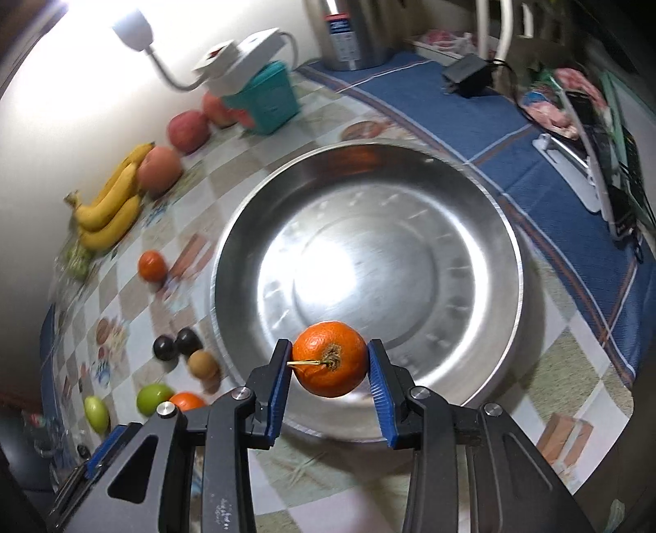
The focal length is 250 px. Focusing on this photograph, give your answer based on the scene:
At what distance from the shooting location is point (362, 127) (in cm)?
24.9

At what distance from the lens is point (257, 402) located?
7.3 cm

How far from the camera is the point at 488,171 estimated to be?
19.2 centimetres

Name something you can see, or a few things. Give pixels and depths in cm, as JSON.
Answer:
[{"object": "steel basin", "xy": [484, 230], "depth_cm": 16.0}, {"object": "stemmed mandarin", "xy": [330, 359], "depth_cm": 10.1}]

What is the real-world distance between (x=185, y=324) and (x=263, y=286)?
0.10 meters

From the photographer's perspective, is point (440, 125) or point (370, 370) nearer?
point (370, 370)

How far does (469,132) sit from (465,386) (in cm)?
26.1

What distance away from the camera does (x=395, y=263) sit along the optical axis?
0.19 meters

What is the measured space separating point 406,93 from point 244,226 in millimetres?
283

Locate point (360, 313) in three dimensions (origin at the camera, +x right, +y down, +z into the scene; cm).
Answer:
(2.5, 2.3, 18.2)

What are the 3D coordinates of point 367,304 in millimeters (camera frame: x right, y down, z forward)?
(30, 16, 183)

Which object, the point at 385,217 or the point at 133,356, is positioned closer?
the point at 385,217

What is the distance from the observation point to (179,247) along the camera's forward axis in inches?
10.10

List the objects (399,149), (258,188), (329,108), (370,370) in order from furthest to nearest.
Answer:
(329,108)
(258,188)
(399,149)
(370,370)

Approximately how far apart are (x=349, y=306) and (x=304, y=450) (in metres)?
0.12

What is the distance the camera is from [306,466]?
5.89 inches

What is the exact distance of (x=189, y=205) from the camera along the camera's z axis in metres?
0.28

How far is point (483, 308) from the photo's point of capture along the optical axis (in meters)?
0.15
